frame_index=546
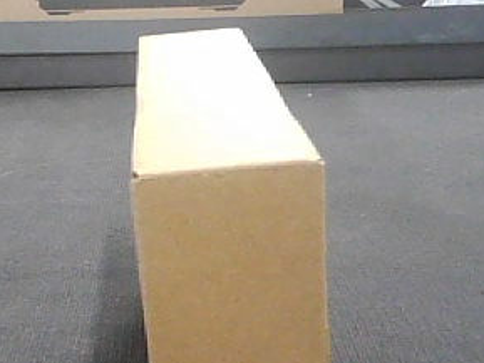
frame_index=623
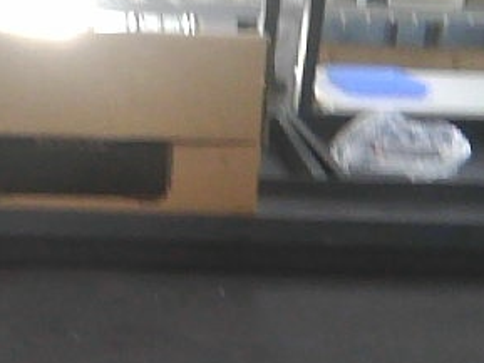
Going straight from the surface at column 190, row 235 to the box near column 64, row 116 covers 205 mm.
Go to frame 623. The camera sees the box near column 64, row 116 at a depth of 944 mm.
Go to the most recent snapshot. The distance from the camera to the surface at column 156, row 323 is 868 mm.
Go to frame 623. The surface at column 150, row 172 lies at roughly 983 mm from the camera.
